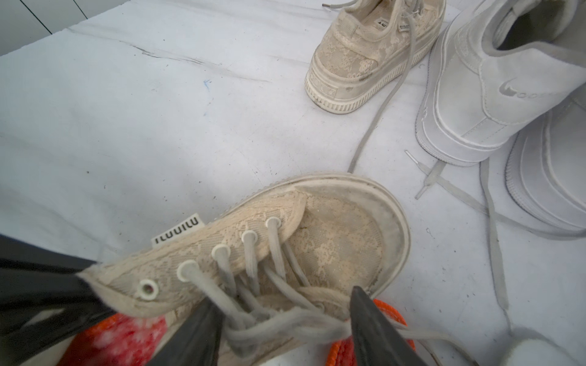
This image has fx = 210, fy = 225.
Query: How far away from the viewer does pixel <524, 298> sit, in cm?
Result: It's about 18.0 centimeters away.
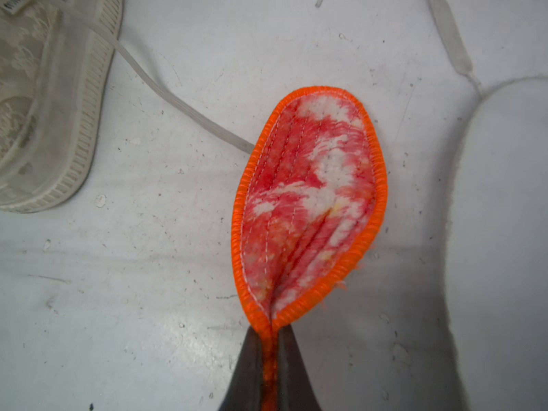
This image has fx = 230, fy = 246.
Query: How far away from the viewer does pixel <393, 388> sit, in cm?
Result: It's about 10.6 centimeters away.
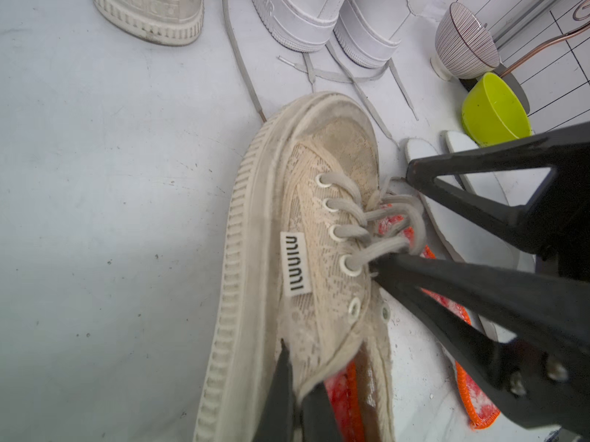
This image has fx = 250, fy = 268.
Query: How far away from the viewer does pixel <239, 305> sit, in cm?
Result: It's about 9.9 centimeters away.
